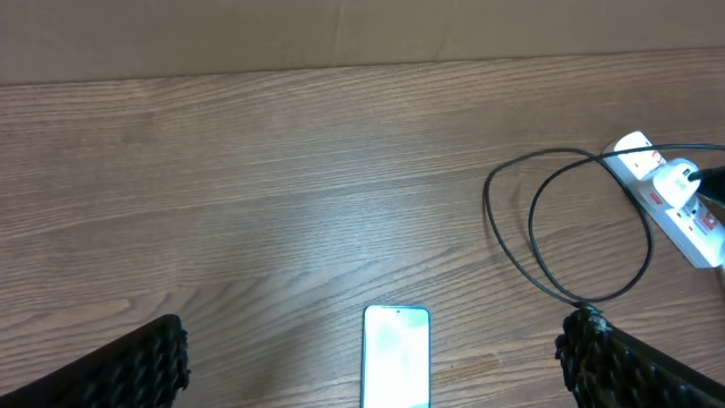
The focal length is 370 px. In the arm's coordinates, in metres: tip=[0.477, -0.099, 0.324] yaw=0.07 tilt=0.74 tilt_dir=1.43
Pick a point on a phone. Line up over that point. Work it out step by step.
Phone: at (397, 334)
Spot straight below the gripper: (305, 310)
Gap right in the image ≈ 0.102 m
Gap up in the image ≈ -0.026 m
Image right, in the arm's axes = (cos(yaw), sin(yaw)) = (cos(0.07), sin(0.07)) = (0.998, 0.070)
Image up, in the arm's axes = (-sin(yaw), cos(yaw)) = (-0.070, 0.998)
Move = gap right · image right + gap up · image up = 0.102 · (0.998, 0.070) + (-0.026) · (-0.070, 0.998) = (0.104, -0.019) m
New position = tip + move = (0.477, -0.099) + (0.104, -0.019) = (0.581, -0.118) m
Length of the move = √(0.104² + (-0.019)²) = 0.106 m
Lined up to begin with (within 0.02 m)? 0.106 ≥ 0.02, so no
